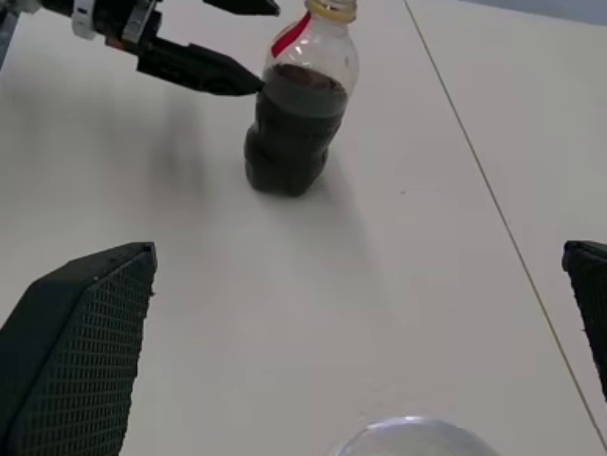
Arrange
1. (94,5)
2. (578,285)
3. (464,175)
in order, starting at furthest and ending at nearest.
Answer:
(464,175) > (94,5) > (578,285)

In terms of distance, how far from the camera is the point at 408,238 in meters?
0.454

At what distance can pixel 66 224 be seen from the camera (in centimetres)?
38.2

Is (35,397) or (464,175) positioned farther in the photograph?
(464,175)

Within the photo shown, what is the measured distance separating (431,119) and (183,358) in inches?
13.05

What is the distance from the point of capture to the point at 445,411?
0.367 metres

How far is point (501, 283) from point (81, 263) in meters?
0.405

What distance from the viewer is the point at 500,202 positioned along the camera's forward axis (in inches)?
20.09

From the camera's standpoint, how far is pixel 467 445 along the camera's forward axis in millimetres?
356

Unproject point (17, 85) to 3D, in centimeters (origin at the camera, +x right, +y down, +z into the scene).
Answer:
(-21.1, -10.6, 44.7)

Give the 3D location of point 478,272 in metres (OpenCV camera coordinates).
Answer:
(0.127, 0.032, 0.451)

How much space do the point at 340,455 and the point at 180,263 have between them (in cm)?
14.9

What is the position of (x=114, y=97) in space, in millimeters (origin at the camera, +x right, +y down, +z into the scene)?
(-144, -99, 463)

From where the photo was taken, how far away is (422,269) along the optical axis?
1.437 feet

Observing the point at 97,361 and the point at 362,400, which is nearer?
the point at 97,361

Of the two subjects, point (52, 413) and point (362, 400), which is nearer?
point (52, 413)

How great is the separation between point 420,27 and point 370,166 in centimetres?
26.6

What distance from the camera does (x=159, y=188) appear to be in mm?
419

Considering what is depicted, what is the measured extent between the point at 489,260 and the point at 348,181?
0.120 metres

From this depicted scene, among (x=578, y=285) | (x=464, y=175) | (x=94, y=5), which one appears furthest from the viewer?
(x=464, y=175)

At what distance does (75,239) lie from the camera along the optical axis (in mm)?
377

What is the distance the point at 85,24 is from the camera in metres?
0.338

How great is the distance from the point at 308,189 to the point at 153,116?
0.426 ft
